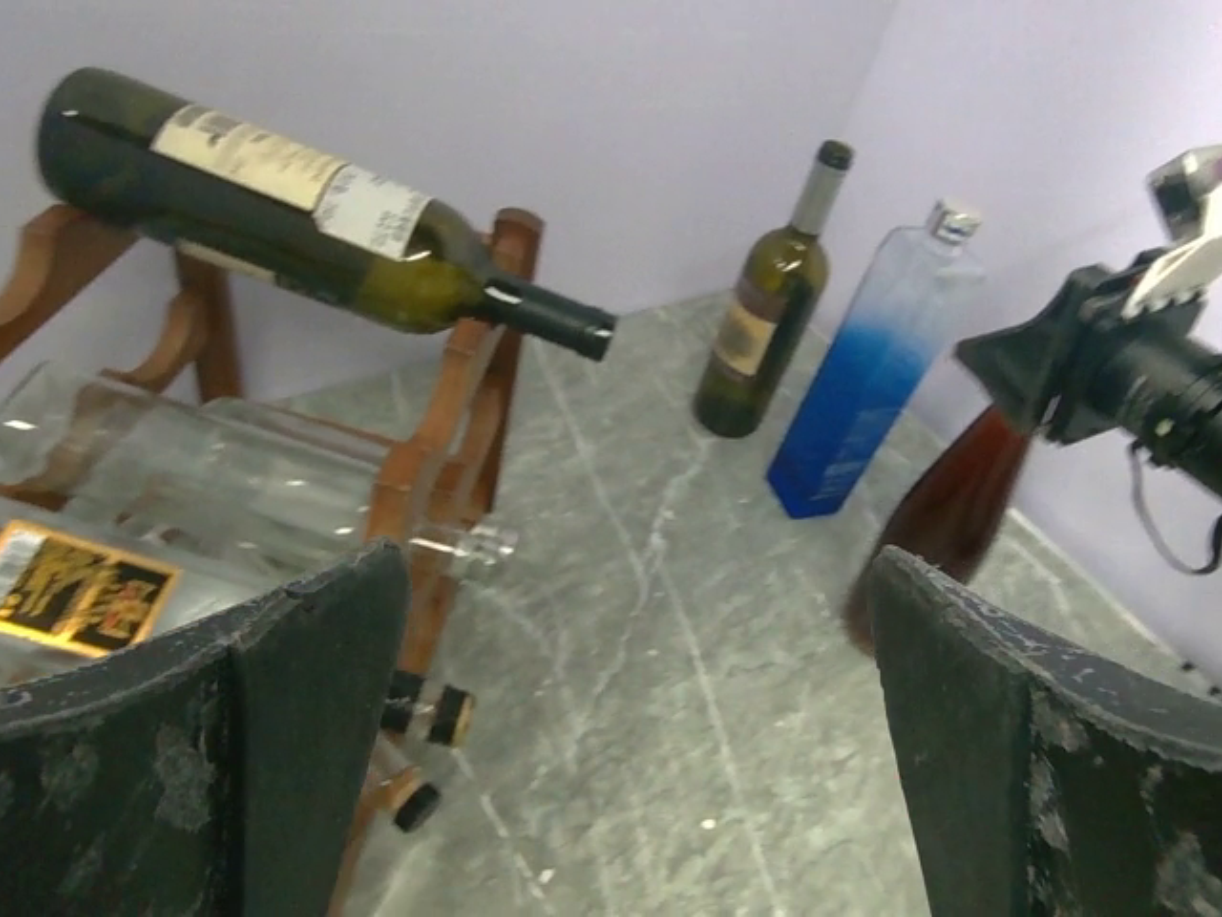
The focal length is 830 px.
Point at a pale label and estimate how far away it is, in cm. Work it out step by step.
Location: (218, 144)
Endpoints: (164, 123), (325, 186)
Apparent span = sqrt((325 - 164)^2 + (186 - 123)^2) = 173 px
Actual span ≈ 8.0 cm
Distance = focal length * actual span / apparent span = 830 * 8.0 / 173 = 38.4 cm
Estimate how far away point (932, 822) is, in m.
0.114
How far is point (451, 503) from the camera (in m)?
0.492
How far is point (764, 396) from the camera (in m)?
0.778
